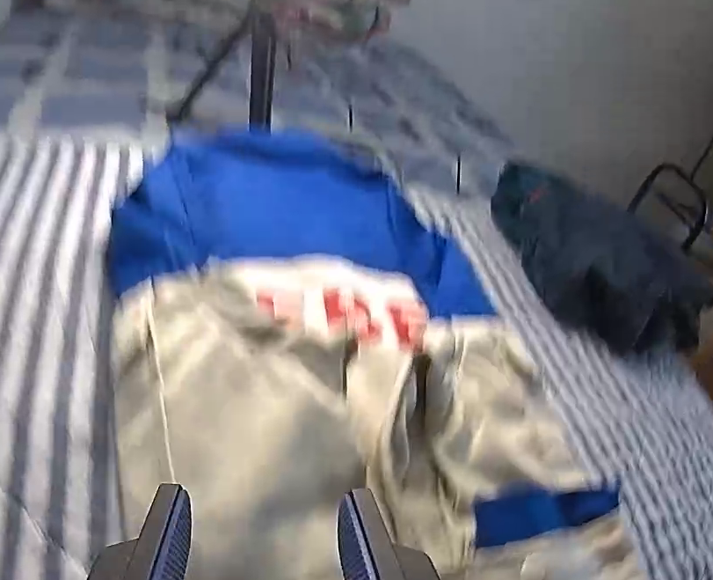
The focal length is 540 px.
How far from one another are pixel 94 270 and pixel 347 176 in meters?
0.293

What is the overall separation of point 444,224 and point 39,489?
502 mm

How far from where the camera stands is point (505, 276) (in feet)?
1.925

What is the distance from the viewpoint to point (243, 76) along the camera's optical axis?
0.845 metres

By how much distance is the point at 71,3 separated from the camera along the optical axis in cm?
88.4

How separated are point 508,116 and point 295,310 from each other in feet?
5.596

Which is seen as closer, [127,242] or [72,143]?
[127,242]

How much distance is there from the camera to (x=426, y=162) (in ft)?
2.653

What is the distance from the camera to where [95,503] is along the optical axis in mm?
236

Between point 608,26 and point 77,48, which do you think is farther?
point 608,26

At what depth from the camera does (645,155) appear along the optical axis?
2107mm

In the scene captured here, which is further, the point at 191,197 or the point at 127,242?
the point at 191,197

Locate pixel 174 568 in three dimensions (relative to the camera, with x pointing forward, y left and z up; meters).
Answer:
(0.086, 0.032, -0.051)

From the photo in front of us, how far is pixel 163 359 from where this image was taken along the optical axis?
0.273 m

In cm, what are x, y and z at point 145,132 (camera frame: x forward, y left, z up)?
(58.2, 23.7, 19.0)

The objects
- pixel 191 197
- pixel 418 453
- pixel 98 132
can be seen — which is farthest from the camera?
pixel 98 132

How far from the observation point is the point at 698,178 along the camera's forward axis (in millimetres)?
2077

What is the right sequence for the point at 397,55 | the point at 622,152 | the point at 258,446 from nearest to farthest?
the point at 258,446, the point at 397,55, the point at 622,152

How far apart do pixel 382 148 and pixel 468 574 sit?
64.2 cm

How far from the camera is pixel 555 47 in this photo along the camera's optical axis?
5.567 ft

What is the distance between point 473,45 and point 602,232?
123.2 cm

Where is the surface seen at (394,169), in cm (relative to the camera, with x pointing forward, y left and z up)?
(73.6, -5.5, 16.6)

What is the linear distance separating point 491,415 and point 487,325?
0.093 metres
